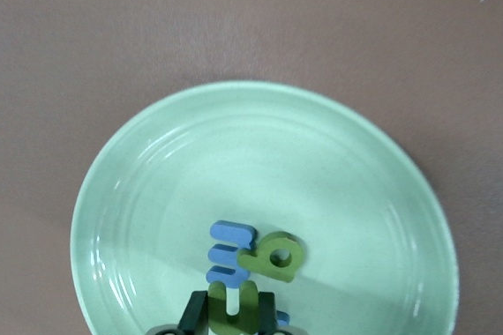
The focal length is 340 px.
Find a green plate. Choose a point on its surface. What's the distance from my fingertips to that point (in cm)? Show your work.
Where the fingertips would meet: at (231, 324), depth: about 16.4 cm
Green plate: at (269, 156), depth: about 18.0 cm
Ahead = object depth - fingertip depth = 18.0 - 16.4 = 1.6 cm
Right of the fingertips: about 1.9 cm
Down from the fingertips: about -8.3 cm
Total distance = sqrt(ahead^2 + right^2 + down^2) = sqrt(1.6^2 + 1.9^2 + (-8.3)^2) = 8.7 cm
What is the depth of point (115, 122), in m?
0.200
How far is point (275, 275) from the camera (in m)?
0.183
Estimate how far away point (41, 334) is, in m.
0.245
